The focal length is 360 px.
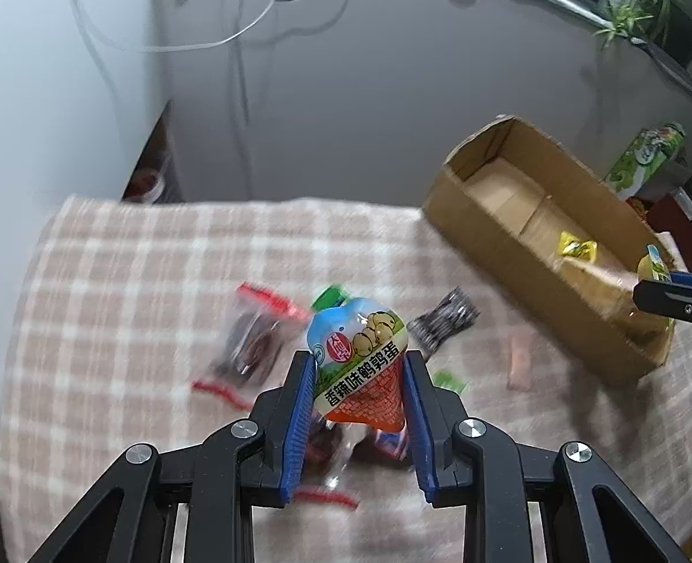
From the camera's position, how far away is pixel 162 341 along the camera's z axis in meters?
0.218

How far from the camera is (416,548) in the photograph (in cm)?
17.5

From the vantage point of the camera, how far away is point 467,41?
19.32 inches

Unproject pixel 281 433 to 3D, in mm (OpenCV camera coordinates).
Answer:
(-15, 35, 76)

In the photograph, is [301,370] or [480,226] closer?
[301,370]

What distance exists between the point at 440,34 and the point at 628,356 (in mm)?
555

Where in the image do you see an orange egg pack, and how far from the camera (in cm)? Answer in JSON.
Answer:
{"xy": [362, 371], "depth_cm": 11.2}

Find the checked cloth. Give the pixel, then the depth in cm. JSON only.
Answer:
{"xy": [134, 290], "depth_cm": 23.1}

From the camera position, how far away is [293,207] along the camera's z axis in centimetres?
28.7

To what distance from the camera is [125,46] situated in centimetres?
33.0

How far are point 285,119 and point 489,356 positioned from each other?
576mm

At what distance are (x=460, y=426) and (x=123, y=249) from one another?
27.2 centimetres

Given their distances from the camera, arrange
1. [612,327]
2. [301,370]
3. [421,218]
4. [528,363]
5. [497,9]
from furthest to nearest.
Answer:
[497,9], [421,218], [528,363], [612,327], [301,370]

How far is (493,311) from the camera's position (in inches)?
10.67

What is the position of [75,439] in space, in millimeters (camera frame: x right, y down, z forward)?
(-183, 108, 171)

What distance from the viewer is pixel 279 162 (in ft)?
2.384

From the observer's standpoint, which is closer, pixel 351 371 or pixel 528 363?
pixel 351 371

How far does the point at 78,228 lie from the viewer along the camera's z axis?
0.243 meters

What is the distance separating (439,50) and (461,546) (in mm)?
672
